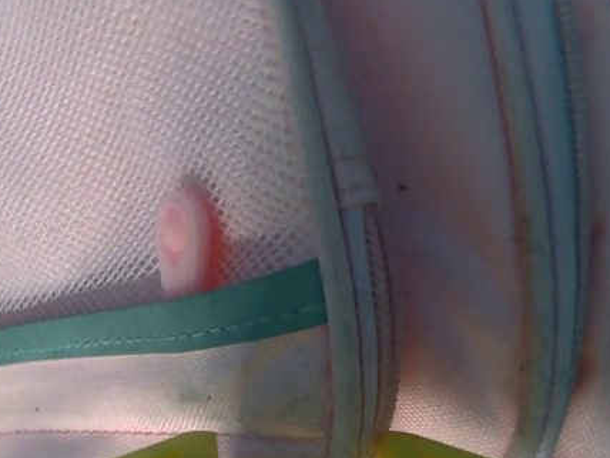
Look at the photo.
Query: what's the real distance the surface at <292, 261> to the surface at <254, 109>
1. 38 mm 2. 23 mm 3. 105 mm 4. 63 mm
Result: 2.
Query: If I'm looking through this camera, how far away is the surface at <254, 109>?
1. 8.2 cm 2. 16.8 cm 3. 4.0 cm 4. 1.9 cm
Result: 1.
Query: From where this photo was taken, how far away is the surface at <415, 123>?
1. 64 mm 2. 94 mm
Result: 2.
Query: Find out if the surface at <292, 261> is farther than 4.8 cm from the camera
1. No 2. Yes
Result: 2.
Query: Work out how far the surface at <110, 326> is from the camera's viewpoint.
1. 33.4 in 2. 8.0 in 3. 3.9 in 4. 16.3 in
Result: 3.
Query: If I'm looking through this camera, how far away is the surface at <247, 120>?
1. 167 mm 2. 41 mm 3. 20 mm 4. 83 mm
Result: 4.
